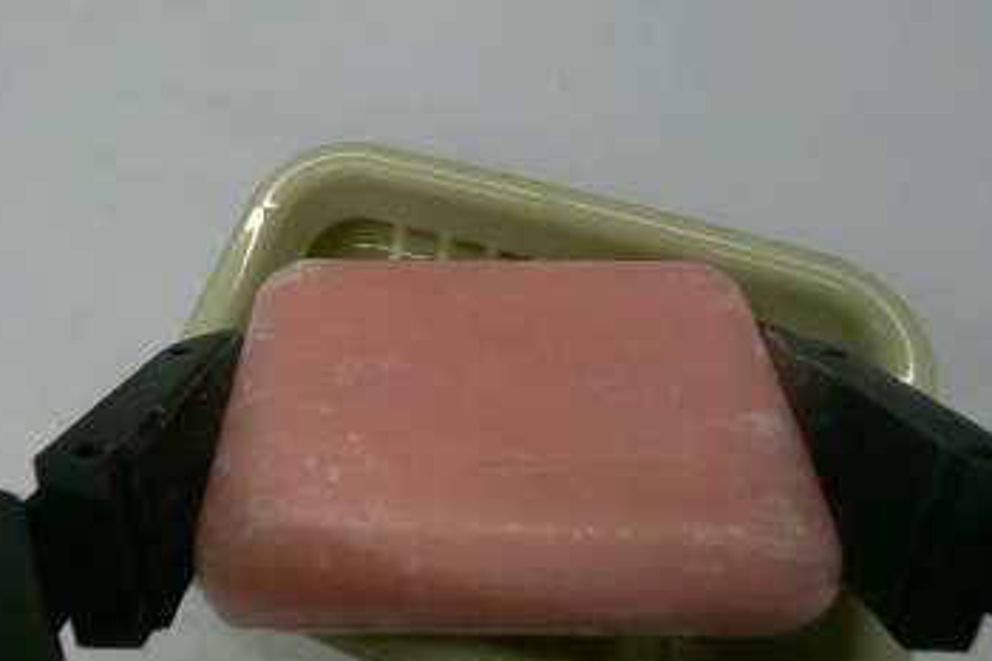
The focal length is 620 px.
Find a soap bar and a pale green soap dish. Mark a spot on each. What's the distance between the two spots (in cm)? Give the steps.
Soap bar: pixel (514, 463), depth: about 6.9 cm
Pale green soap dish: pixel (358, 202), depth: about 12.5 cm
Difference in the image plane: about 4.9 cm
Depth difference = 12.5 - 6.9 = 5.6 cm
Distance = sqrt(difference in the image plane^2 + depth difference^2) = sqrt(4.9^2 + 5.6^2) = 7.4 cm
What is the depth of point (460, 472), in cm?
6.9
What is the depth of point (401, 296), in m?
0.08
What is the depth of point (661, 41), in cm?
16.5
